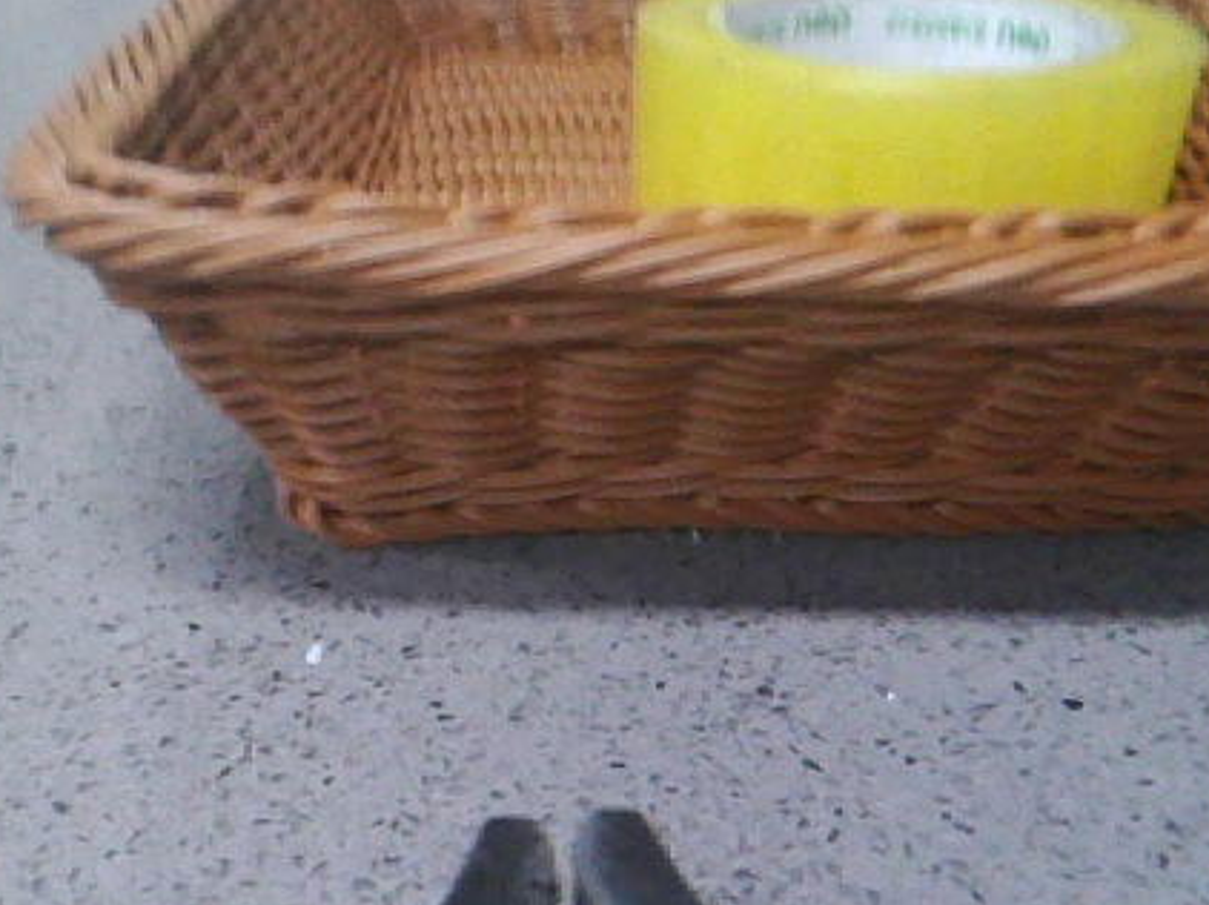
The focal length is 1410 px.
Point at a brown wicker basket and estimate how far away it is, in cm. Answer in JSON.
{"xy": [499, 382], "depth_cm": 20.3}
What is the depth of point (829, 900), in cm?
17.8
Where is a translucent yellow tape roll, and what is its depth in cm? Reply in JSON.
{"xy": [918, 90], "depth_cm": 24.3}
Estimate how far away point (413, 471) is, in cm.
22.6
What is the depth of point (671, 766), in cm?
19.8
